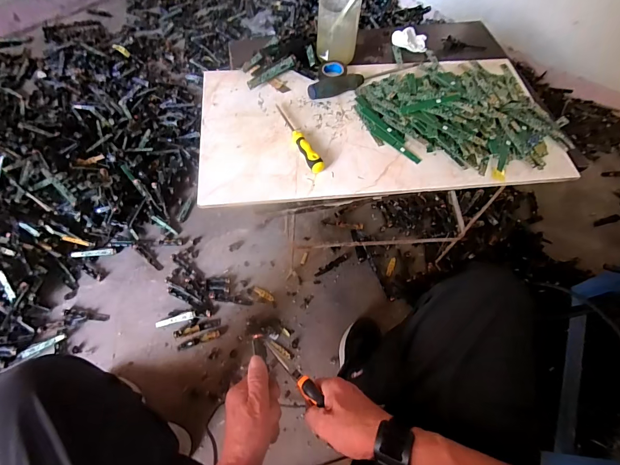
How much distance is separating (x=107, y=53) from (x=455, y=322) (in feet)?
4.441

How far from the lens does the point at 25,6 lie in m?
1.172

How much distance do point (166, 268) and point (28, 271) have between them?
30.0 cm

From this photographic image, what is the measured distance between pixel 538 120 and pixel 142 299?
909mm

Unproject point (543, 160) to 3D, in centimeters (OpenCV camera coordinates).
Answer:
(36.9, -11.4, 53.8)

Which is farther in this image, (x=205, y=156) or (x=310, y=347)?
(x=310, y=347)

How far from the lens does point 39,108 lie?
1073mm

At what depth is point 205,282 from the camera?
0.868 m

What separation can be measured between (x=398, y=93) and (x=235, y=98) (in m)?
0.278

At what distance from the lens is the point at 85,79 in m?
1.133

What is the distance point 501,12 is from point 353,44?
82.8 centimetres

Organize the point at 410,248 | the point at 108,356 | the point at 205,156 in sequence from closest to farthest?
1. the point at 205,156
2. the point at 108,356
3. the point at 410,248

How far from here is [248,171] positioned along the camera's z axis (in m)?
0.511

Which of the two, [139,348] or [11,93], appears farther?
[11,93]

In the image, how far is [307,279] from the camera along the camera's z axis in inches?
35.23

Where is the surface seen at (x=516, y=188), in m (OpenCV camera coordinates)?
(0.605, -0.129, 0.999)

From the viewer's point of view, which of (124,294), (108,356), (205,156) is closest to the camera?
(205,156)

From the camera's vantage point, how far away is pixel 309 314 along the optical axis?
2.787 ft

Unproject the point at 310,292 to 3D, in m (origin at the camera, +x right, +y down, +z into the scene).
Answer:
(0.003, 0.154, 0.877)

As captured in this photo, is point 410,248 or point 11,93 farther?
point 11,93

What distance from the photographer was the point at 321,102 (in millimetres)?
584

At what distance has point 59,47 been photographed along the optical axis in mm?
1199

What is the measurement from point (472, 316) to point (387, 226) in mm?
562
